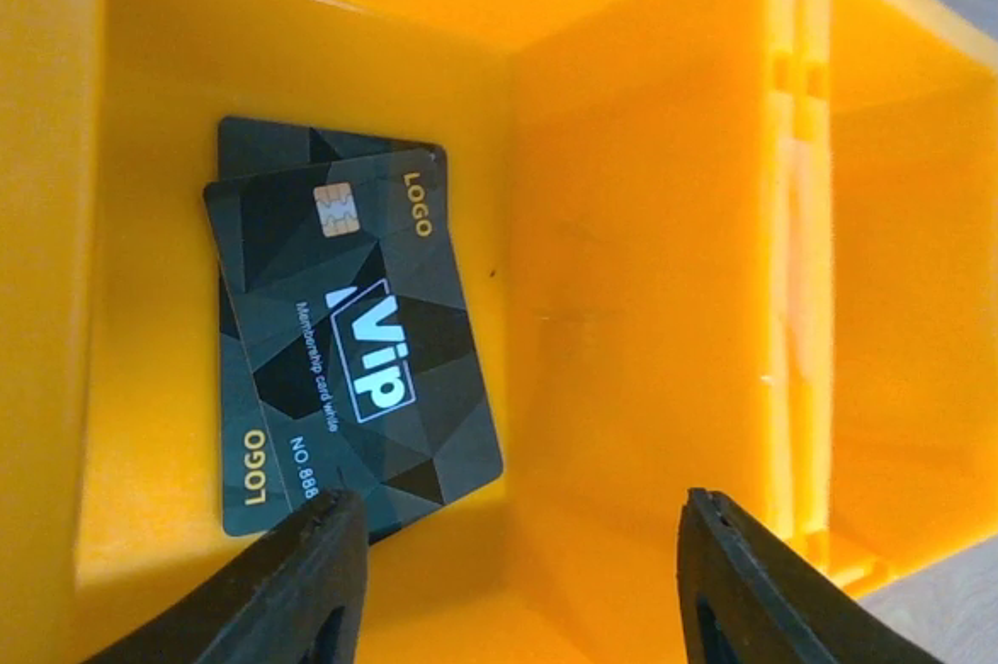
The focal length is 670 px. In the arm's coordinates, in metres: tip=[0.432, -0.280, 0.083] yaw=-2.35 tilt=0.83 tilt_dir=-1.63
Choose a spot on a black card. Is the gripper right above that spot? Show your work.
Black card: pixel (340, 270)
Going straight down, the gripper lands at: (337, 457)
Offset right in the image ≈ 0.000 m
Offset up in the image ≈ 0.040 m
Image right, in the arm's axes = (cos(yaw), sin(yaw)) = (cos(-2.35), sin(-2.35)) = (-0.703, -0.711)
Image up, in the arm's axes = (-sin(yaw), cos(yaw)) = (0.711, -0.703)
Move = offset right * image right + offset up * image up = 0.000 * (-0.703, -0.711) + 0.040 * (0.711, -0.703) = (0.028, -0.028) m
Target = tip + move = (0.432, -0.280) + (0.028, -0.028) = (0.460, -0.308) m
Distance to move = sqrt(0.028^2 + (-0.028)^2) = 0.040 m
Lined up (within 0.02 m)? 0.040 >= 0.02, so no
